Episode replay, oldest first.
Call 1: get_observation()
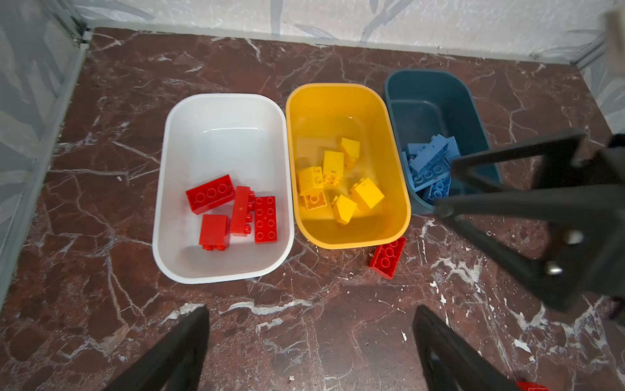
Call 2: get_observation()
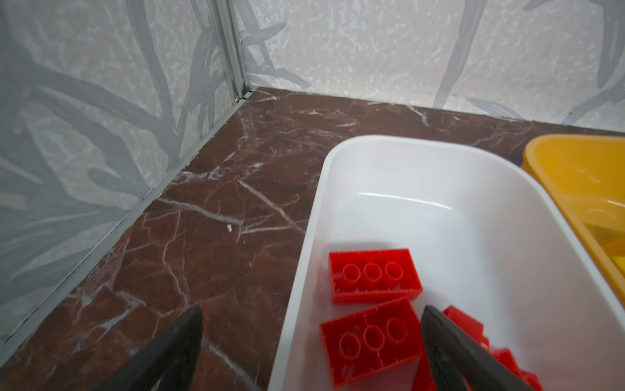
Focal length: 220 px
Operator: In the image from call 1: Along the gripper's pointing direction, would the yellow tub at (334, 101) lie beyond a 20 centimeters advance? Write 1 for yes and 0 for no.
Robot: 1
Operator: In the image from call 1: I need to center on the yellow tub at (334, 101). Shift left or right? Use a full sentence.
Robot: Measured against the claw, the yellow tub at (334, 101) lies right.
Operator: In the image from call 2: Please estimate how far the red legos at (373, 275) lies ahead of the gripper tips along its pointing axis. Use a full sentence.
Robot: The fingertips would come level with the red legos at (373, 275) after a forward move of 6.1 centimeters.
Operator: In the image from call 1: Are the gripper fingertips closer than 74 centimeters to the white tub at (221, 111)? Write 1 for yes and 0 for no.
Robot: 1
